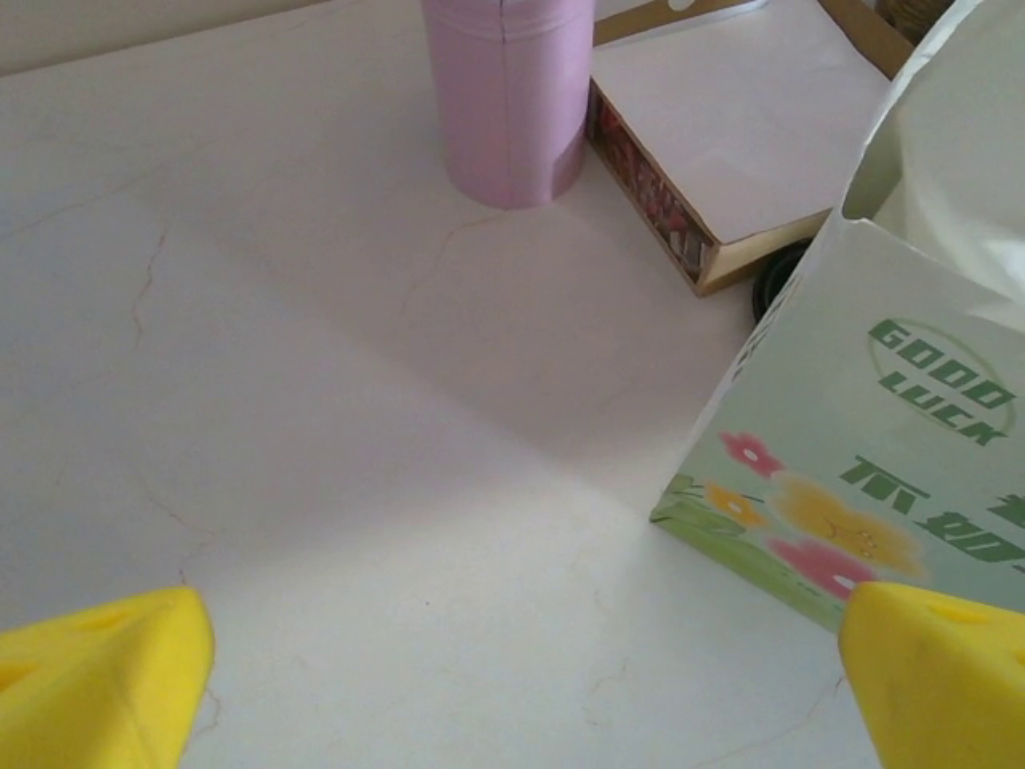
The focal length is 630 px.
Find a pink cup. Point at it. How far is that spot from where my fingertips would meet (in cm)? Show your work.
Where the fingertips would meet: pixel (523, 618), depth ≈ 9.4 cm
Pink cup: pixel (510, 60), depth ≈ 34.7 cm
Forward = object depth − fingertip depth = 34.7 − 9.4 = 25.3 cm
Right of the fingertips ≈ -0.3 cm
Down from the fingertips ≈ -21.4 cm
Straight-line distance = √(forward² + right² + down²) = √(25.3² + (-0.3)² + (-21.4)²) = 33.1 cm
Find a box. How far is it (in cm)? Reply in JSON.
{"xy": [710, 260], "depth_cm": 38.5}
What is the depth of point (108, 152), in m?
0.490
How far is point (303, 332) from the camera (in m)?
0.414
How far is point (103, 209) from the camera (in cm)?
46.5
